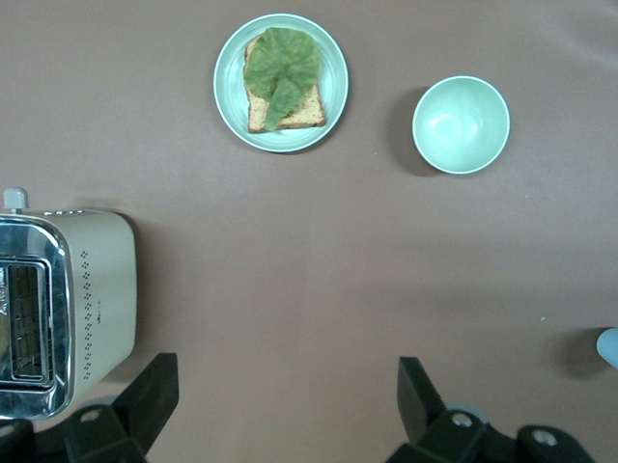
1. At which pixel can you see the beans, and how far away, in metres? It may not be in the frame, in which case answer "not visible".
not visible
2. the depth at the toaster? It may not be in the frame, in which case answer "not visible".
around 0.434 metres
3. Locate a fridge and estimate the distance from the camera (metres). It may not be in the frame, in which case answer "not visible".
not visible
